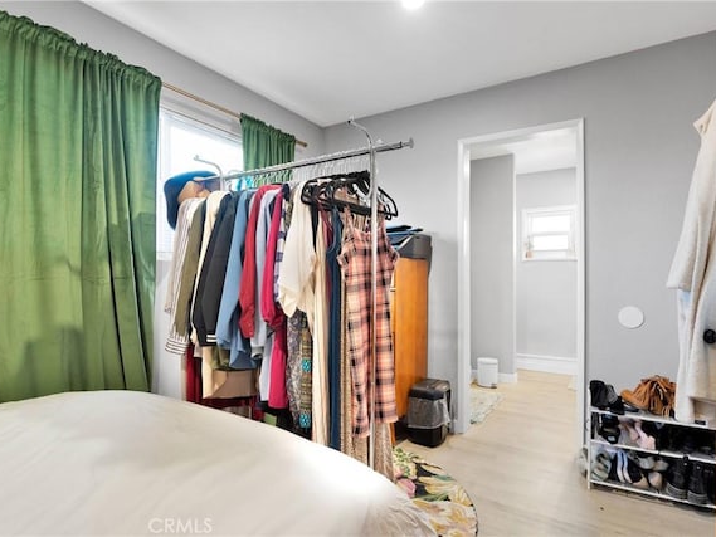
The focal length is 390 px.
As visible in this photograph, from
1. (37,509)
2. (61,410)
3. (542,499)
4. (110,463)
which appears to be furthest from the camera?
(542,499)

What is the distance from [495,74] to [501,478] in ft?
8.61

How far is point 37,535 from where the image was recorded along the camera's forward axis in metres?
0.76

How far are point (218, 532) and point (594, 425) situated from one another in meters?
2.25

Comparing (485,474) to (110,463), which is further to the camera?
(485,474)

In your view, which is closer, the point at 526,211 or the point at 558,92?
the point at 558,92

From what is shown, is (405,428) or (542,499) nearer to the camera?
(542,499)

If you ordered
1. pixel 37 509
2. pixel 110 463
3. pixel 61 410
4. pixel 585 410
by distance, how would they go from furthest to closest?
pixel 585 410 → pixel 61 410 → pixel 110 463 → pixel 37 509

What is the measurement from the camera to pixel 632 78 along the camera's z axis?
7.82 ft

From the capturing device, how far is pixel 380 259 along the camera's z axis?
170 cm

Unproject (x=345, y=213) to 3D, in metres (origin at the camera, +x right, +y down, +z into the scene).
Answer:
(-0.05, -0.24, 1.68)

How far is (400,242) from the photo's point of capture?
2812 mm

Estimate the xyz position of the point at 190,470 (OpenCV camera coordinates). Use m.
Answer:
(-0.40, 0.48, 0.93)

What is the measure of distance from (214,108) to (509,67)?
6.62 feet

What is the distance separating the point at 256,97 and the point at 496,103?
1.83 meters

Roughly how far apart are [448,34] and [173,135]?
181cm

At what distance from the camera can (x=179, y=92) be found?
95.2 inches

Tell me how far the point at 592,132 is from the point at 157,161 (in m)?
2.78

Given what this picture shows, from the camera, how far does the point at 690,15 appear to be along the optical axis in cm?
203

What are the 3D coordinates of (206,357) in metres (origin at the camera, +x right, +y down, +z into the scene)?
(-0.70, 0.41, 1.80)

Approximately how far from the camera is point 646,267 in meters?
2.33

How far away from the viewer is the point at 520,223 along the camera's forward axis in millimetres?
5331

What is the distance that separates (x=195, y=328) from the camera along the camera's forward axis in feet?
5.64
